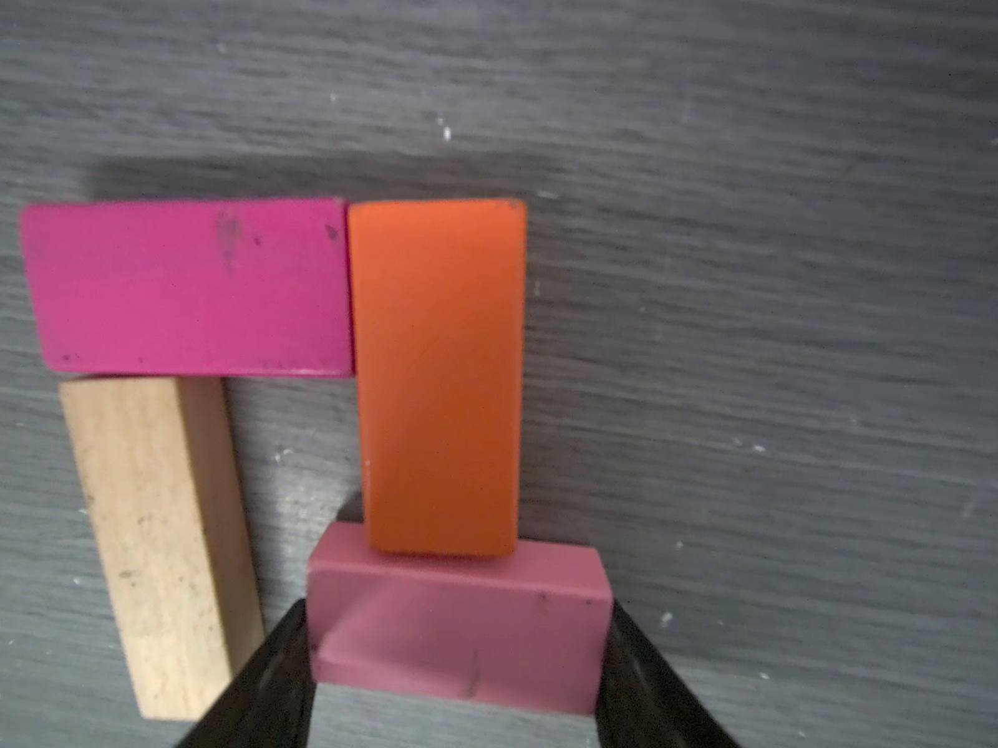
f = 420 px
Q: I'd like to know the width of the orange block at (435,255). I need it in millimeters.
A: 28 millimeters
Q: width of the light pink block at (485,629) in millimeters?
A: 28 millimeters
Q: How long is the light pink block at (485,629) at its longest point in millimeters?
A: 59 millimeters
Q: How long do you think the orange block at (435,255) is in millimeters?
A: 58 millimeters
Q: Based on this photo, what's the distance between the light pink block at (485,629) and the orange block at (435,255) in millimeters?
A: 66 millimeters
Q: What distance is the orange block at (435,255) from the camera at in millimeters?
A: 68 millimeters
